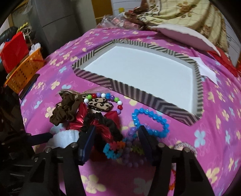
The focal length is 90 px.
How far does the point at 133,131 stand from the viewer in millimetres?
138

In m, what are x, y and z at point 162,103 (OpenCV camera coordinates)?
(0.075, 0.000, 0.137)

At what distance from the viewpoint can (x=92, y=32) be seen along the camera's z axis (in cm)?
55.9

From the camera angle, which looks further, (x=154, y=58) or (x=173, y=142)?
(x=154, y=58)

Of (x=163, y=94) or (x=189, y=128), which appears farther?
(x=163, y=94)

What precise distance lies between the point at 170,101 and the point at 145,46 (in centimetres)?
23.1

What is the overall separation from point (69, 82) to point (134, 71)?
0.191m

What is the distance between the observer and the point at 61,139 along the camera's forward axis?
11.3 cm

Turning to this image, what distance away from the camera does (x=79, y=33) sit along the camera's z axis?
106.5cm

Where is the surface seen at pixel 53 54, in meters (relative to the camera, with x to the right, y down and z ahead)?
(-0.463, -0.359, 0.490)

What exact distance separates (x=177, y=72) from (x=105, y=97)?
21.6cm

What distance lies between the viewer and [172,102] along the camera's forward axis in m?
0.166

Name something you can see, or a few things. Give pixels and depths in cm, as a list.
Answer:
- striped box [135, 90]: 15.4 cm
- black scrunchie [104, 122]: 12.8 cm

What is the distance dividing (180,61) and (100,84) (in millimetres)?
274

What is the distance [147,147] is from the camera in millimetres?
82

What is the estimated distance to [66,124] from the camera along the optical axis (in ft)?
0.559

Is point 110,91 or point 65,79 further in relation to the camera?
point 65,79

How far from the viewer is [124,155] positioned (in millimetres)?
116
